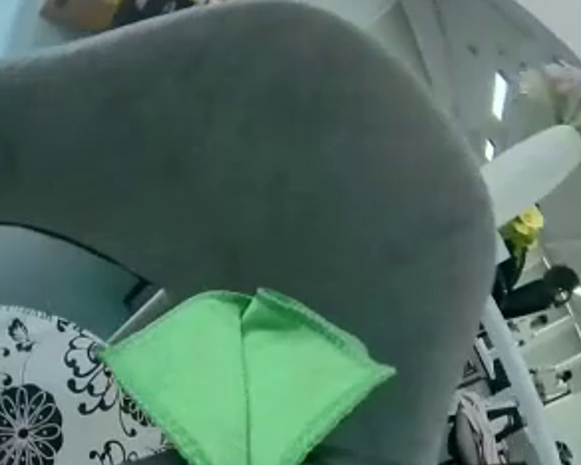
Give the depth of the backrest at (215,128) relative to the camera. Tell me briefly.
Looks like 20.6 centimetres.
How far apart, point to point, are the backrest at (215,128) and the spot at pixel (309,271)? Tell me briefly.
Somewhere around 12.2 centimetres.
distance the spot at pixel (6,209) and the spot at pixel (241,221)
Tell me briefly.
Roughly 18.4 centimetres in a straight line.
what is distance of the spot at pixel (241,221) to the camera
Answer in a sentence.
I'd estimate 23.2 centimetres.
